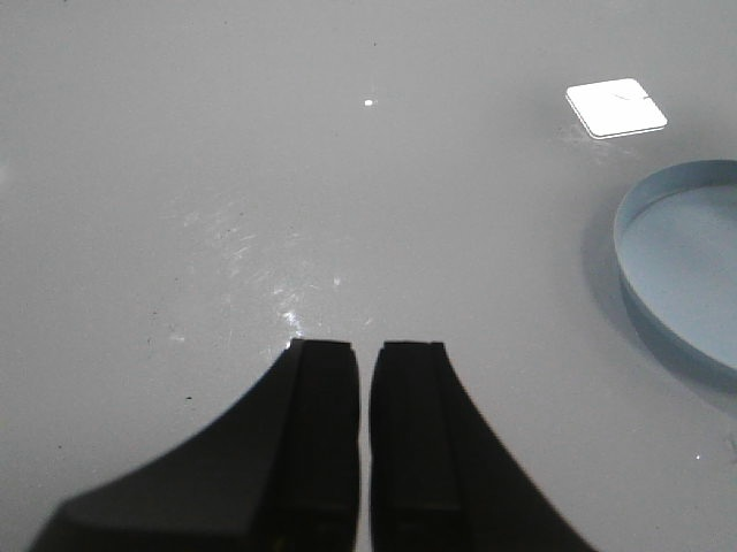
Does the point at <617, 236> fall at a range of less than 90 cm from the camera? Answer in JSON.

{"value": true}

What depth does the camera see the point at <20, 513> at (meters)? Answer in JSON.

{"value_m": 0.299}

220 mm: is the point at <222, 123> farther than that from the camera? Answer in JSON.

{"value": true}

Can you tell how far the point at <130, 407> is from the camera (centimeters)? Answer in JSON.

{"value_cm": 33.5}

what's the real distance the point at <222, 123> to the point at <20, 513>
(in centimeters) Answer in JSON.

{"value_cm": 32.9}

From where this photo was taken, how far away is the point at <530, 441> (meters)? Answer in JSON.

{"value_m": 0.314}

